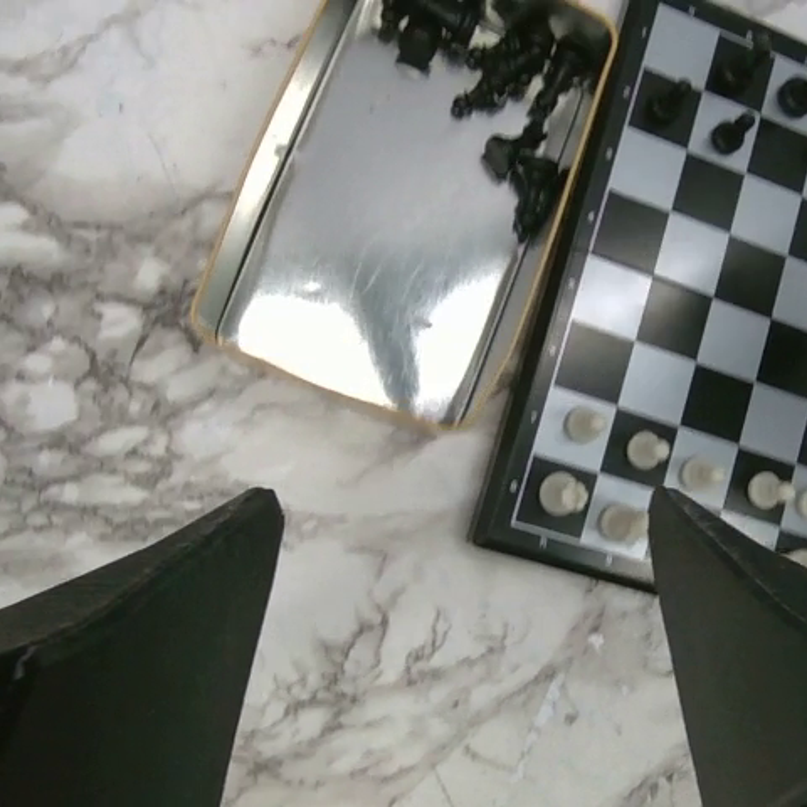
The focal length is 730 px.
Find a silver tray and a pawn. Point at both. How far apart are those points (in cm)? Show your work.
Silver tray: at (369, 286), depth ~ 32.8 cm
Pawn: at (725, 138), depth ~ 34.4 cm
Difference in the image plane ~ 18.1 cm
Depth difference = 34.4 - 32.8 = 1.6 cm
Straight-line distance = sqrt(difference in the image plane**2 + depth difference**2) = sqrt(18.1**2 + 1.6**2) = 18.2 cm
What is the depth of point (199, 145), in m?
0.319
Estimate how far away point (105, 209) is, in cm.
31.0
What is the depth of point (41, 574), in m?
0.299
